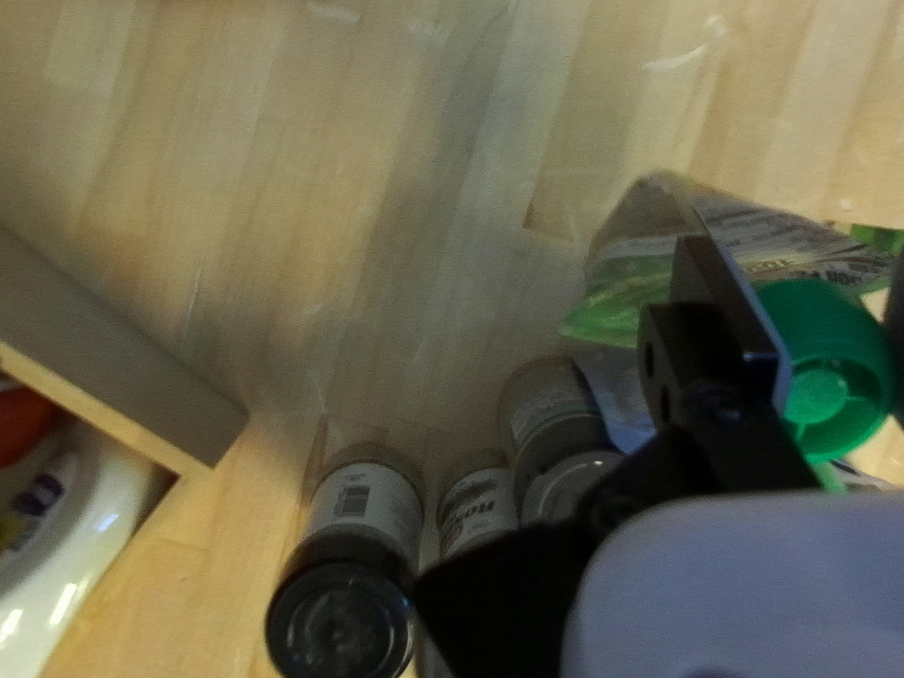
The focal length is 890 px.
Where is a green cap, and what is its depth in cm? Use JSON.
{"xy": [839, 399], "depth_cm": 16.0}
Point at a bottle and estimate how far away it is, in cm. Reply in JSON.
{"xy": [341, 602], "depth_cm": 25.7}
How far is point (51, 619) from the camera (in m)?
0.280
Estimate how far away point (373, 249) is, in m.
0.353
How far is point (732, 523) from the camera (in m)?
0.079
